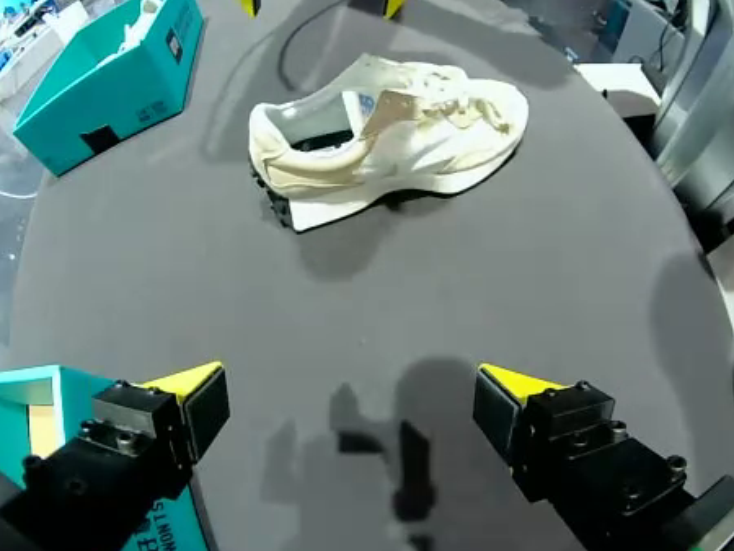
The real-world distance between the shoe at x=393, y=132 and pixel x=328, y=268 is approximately 0.134m.
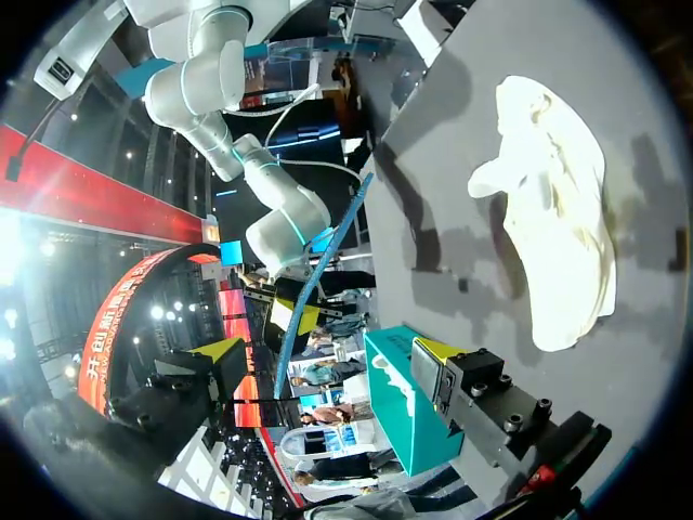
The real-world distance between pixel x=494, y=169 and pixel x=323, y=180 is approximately 2.398m.
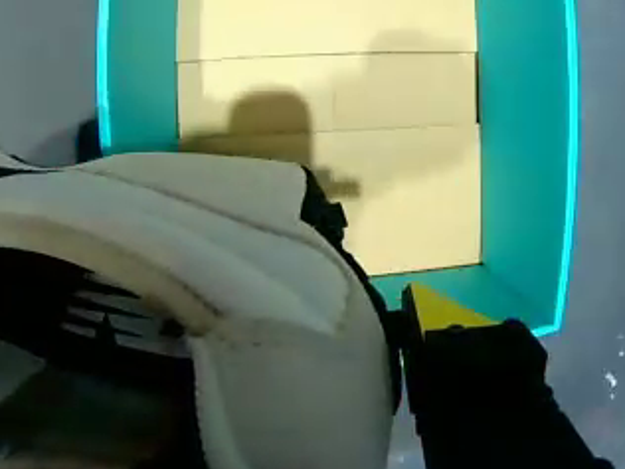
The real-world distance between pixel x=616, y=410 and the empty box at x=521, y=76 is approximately 0.622m.
